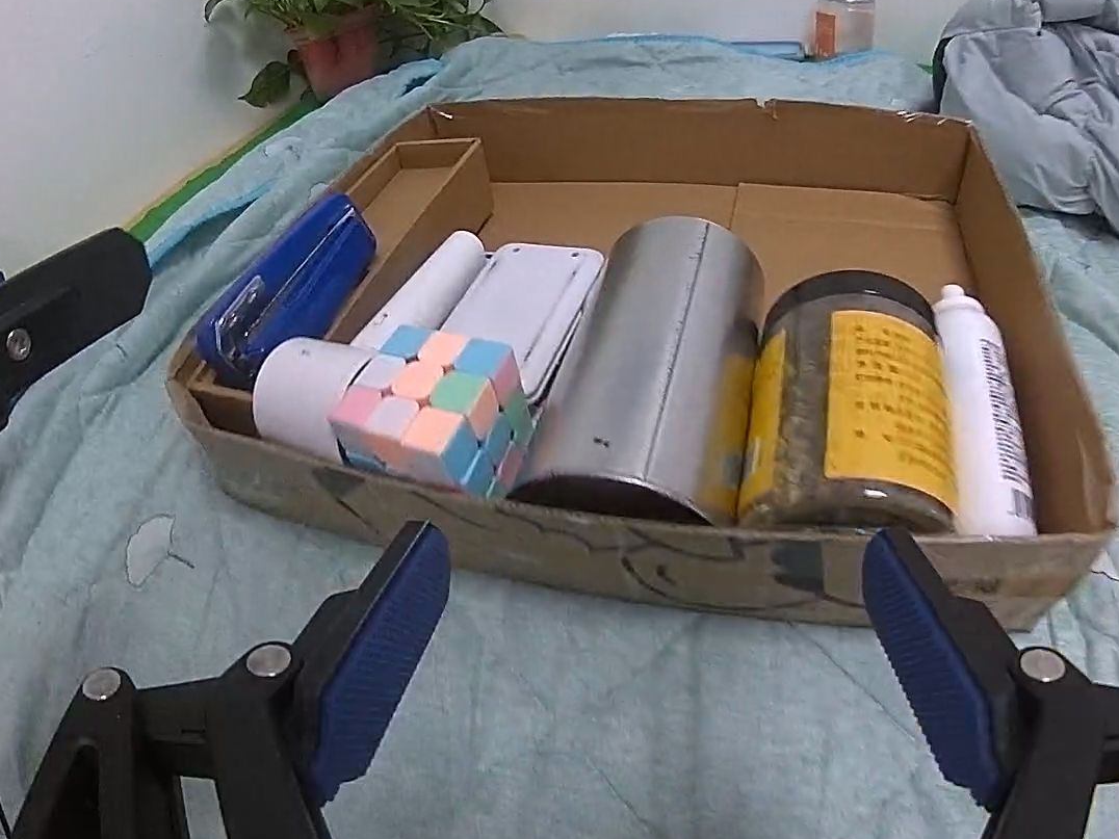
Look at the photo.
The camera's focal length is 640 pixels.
**Question:** Suppose the image were accidentally flipped top-to-bottom. On which side of centre would the yellow-labelled jar then be, left or right?
**Answer:** Right

**Question:** Suppose a straight sweep across the picture passes the white tube and then the pastel puzzle cube near (x=437, y=417). Does it end on the left or right side?
**Answer:** Left

**Question:** Sweeping your gaze from the left side of the picture, which of the white tube or the blue stapler would you notice earlier?
**Answer:** The blue stapler

**Question:** If the gripper were lined up over the blue stapler but meant to reach the metal cylinder near (x=660, y=365), which way should it shift in the image, right or left?
**Answer:** Right

**Question:** Assuming the lens faces north, is the yellow-labelled jar east or west of the metal cylinder near (x=660, y=365)?
**Answer:** East

